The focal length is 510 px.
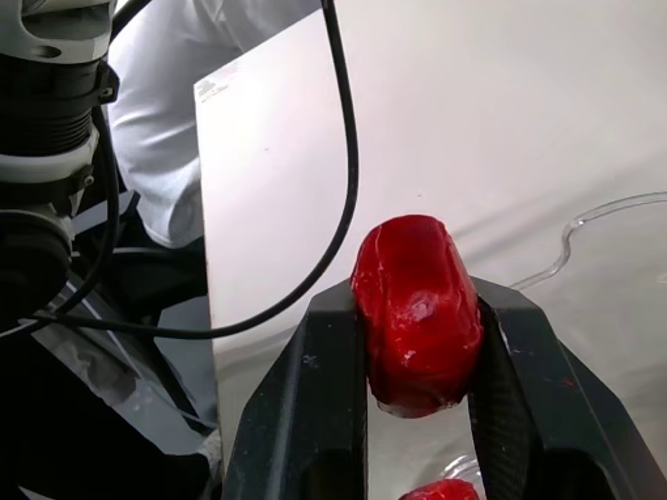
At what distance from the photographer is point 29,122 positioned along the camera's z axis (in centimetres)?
19.1

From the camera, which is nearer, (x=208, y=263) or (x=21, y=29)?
(x=21, y=29)

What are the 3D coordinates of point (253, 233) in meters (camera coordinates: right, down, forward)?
(-0.055, -0.011, 0.355)

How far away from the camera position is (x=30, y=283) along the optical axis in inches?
8.92

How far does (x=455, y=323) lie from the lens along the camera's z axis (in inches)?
2.78

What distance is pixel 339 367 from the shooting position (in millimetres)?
65

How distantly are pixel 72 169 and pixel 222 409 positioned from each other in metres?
0.135

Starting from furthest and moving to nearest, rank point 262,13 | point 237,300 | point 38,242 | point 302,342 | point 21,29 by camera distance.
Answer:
1. point 262,13
2. point 237,300
3. point 38,242
4. point 21,29
5. point 302,342

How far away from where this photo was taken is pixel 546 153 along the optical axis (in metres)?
0.279

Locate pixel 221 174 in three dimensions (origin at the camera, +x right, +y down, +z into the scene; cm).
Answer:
(-9.2, -6.2, 43.2)

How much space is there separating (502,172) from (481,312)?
0.226 metres

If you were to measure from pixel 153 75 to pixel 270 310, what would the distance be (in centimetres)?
58.4

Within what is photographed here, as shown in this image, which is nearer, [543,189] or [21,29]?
[21,29]

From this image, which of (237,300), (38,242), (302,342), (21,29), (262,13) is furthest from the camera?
(262,13)

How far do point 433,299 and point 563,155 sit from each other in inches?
9.35

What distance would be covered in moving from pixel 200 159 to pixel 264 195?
123 mm

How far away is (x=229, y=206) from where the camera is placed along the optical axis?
39.5 cm

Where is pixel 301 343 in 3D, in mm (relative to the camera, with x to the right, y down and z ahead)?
(-4, 13, 69)

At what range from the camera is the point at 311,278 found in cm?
29.3

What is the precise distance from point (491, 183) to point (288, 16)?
1.828 ft

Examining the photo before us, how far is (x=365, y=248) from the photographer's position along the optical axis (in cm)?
8.6

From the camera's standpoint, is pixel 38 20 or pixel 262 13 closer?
pixel 38 20

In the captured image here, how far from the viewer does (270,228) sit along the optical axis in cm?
35.0
